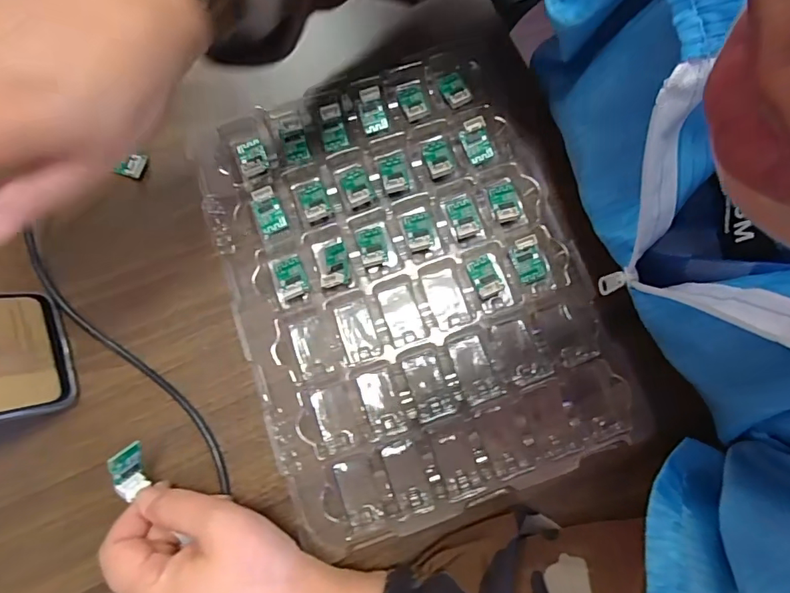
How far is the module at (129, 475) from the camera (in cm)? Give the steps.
Edge pixels: (119, 451), (135, 497)
Actual size ≈ 2.7 cm
Size in the image = √((135 − 119)² + (497 − 451)²) = 49 px
Focal length ≈ 480 px
Distance = focal length × actual size ÷ size in the image = 480 × 2.7 ÷ 49 = 26.4 cm
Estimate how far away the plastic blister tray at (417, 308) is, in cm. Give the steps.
Edge pixels: (331, 82), (481, 502)
Actual size ≈ 28.0 cm
Size in the image = √((481 − 331)² + (502 − 82)²) = 446 px
Distance = focal length × actual size ÷ size in the image = 480 × 28.0 ÷ 446 = 30.1 cm
